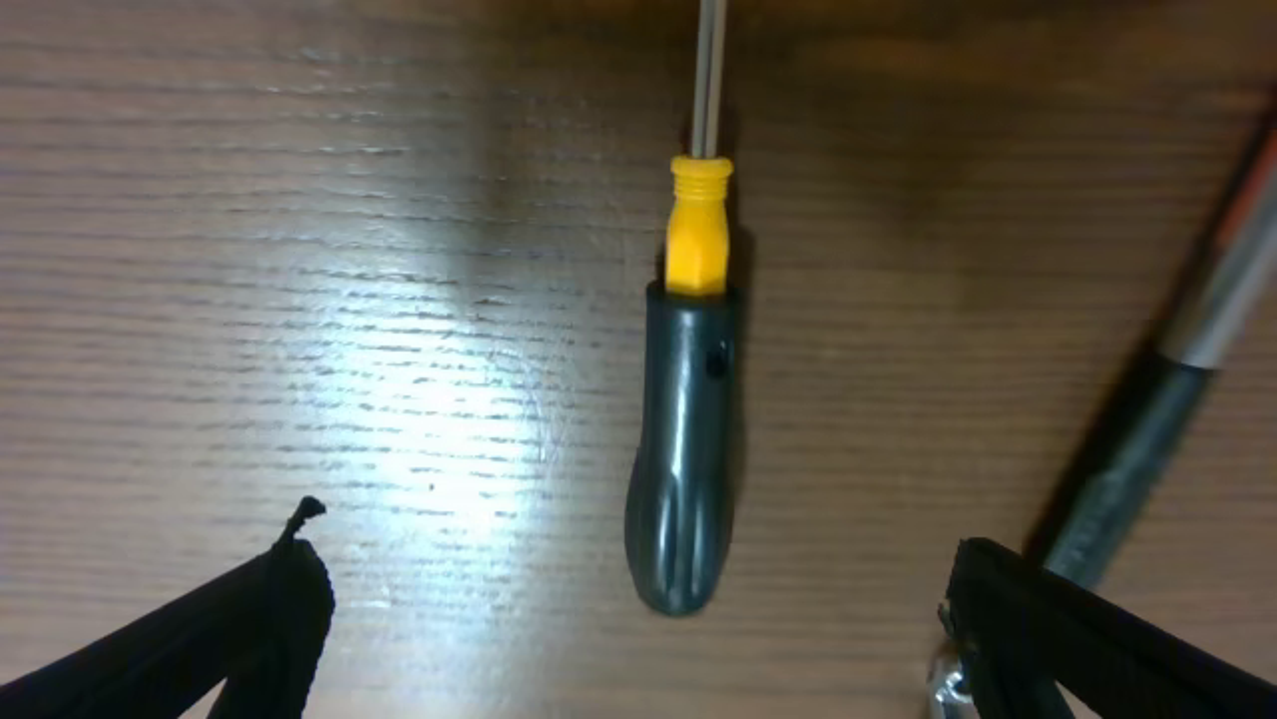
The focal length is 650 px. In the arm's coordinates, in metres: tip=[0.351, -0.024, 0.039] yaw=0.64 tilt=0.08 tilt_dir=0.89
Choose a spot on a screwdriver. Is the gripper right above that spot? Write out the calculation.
Screwdriver: at (681, 498)
Where the gripper would land: (615, 420)
Offset right in the image ≈ 0.013 m
Offset up in the image ≈ -0.007 m
Image right, in the arm's axes = (cos(yaw), sin(yaw)) = (cos(0.64), sin(0.64)) = (0.802, 0.597)
Image up, in the arm's axes = (-sin(yaw), cos(yaw)) = (-0.597, 0.802)
Move = offset right · image right + offset up · image up = 0.013 · (0.802, 0.597) + (-0.007) · (-0.597, 0.802) = (0.015, 0.002) m
New position = tip + move = (0.351, -0.024) + (0.015, 0.002) = (0.366, -0.022) m
Distance to move = √(0.015² + 0.002²) = 0.015 m
Lined up (within 0.02 m)? 0.015 < 0.02, so yes
